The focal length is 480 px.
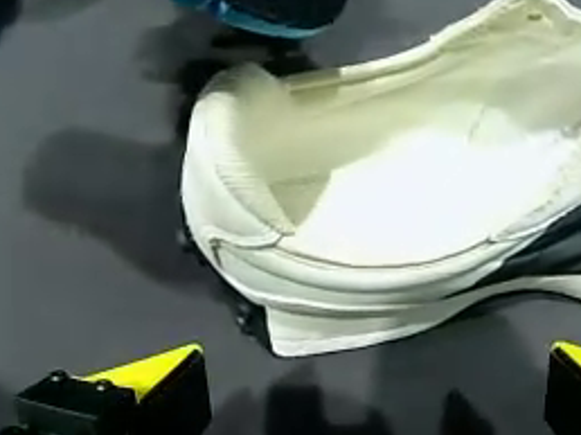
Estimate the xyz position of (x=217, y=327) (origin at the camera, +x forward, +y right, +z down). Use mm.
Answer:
(216, -35, 51)

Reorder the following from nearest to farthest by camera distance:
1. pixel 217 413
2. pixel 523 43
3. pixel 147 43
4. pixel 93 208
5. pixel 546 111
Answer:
1. pixel 523 43
2. pixel 546 111
3. pixel 217 413
4. pixel 93 208
5. pixel 147 43

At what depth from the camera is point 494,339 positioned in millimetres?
193

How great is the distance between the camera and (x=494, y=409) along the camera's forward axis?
181 millimetres

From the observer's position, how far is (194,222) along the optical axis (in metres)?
0.142

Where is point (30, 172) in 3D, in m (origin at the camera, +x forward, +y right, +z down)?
(0.273, -0.168, -0.025)

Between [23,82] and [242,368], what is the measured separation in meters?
0.263

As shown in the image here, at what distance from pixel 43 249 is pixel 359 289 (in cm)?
19.5

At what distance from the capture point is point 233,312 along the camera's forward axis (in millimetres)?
218

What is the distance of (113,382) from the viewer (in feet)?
0.287

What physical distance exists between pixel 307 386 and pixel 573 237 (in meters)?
0.125

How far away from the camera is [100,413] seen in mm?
71

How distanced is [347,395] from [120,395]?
136 mm

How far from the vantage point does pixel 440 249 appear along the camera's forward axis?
0.128m

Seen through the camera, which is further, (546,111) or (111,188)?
(111,188)

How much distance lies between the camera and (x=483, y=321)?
7.75 inches

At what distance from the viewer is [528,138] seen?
0.179 meters

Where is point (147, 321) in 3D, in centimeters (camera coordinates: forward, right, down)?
(22.3, -7.1, 5.0)

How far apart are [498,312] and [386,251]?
96mm

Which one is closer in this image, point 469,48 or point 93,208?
point 469,48

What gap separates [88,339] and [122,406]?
167 millimetres

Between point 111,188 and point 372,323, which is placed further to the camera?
point 111,188

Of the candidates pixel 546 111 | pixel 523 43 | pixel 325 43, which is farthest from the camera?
pixel 325 43
